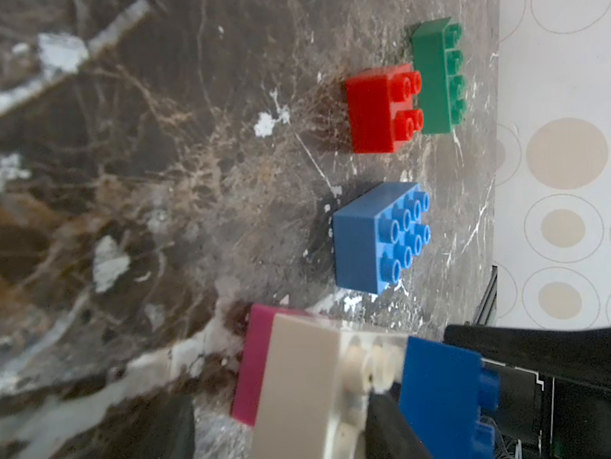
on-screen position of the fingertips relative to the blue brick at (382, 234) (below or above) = below
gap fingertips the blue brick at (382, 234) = 85 mm
